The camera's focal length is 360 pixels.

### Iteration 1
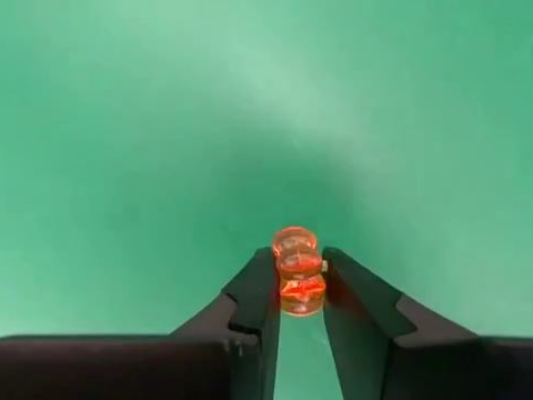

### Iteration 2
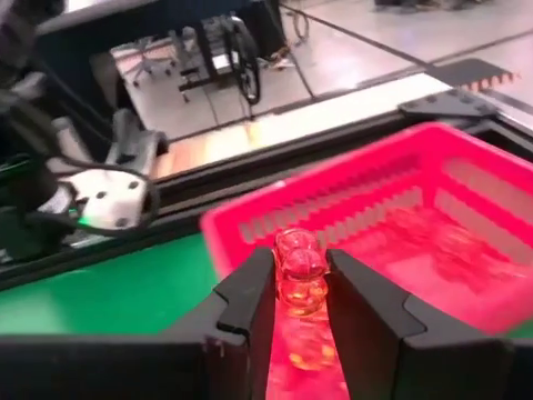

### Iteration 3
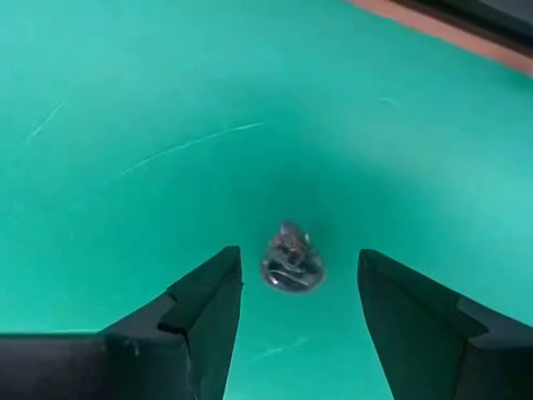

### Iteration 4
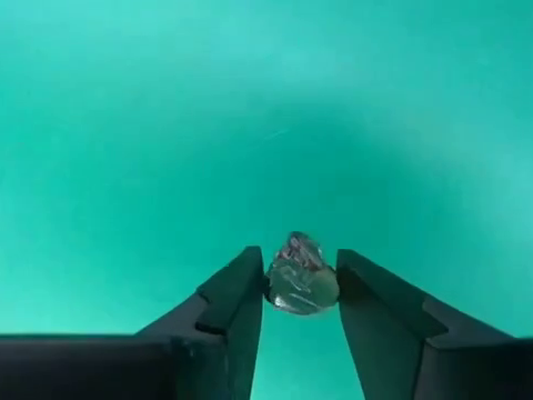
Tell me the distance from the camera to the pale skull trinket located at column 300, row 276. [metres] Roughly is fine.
0.09 m

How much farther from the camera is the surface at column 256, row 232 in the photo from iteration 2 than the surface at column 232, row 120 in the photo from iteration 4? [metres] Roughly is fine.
0.07 m

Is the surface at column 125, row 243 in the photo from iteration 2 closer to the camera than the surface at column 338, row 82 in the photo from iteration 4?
nope

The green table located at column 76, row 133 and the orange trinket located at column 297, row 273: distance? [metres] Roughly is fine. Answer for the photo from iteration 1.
0.11 m

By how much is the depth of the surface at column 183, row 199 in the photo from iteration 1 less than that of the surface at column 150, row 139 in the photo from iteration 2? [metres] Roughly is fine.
0.23 m

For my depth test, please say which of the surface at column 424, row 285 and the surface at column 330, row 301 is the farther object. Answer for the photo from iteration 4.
the surface at column 424, row 285

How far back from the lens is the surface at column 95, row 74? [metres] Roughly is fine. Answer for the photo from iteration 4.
0.16 m

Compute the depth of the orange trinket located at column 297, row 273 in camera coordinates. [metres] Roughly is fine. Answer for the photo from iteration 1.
0.10 m

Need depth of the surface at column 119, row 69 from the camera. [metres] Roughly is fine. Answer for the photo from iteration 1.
0.14 m

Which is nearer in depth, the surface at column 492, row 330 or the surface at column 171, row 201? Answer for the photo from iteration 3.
the surface at column 492, row 330

